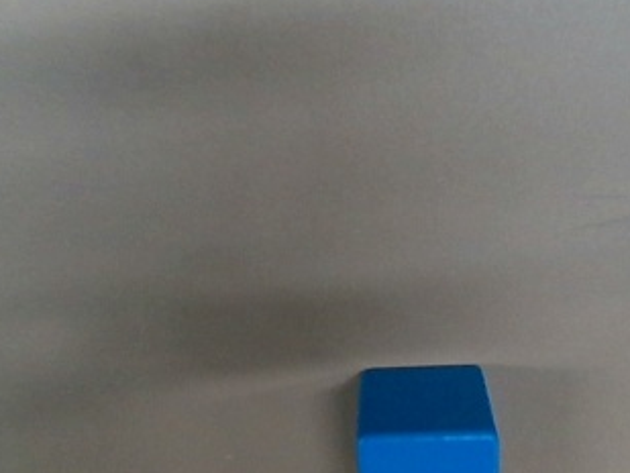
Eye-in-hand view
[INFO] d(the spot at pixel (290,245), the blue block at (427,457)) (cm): 9.3
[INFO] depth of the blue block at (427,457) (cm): 26.9
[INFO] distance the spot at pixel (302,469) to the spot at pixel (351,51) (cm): 17.4
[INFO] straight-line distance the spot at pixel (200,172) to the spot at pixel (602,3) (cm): 15.2
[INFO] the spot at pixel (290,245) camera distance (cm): 30.0
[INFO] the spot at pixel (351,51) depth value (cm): 27.5
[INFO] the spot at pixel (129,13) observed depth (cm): 27.7
